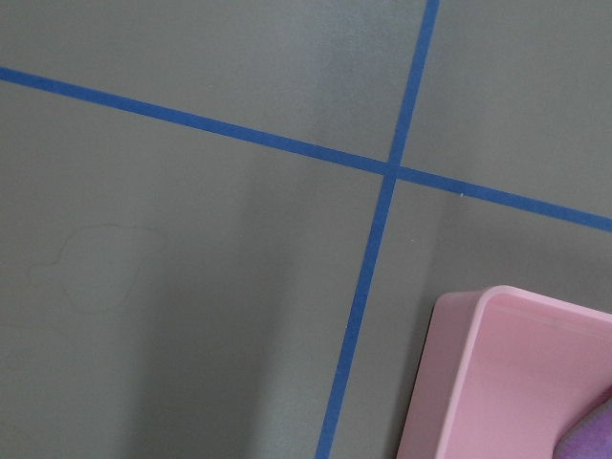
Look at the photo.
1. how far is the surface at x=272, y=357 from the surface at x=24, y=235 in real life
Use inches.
8.1 inches.
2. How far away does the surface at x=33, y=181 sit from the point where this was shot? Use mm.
332 millimeters.
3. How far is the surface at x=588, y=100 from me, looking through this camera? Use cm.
34.7 centimeters.
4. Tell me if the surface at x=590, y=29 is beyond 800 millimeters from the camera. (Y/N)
N.
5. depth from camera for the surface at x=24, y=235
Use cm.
33.0 centimeters.
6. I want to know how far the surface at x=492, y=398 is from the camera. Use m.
0.328 meters.
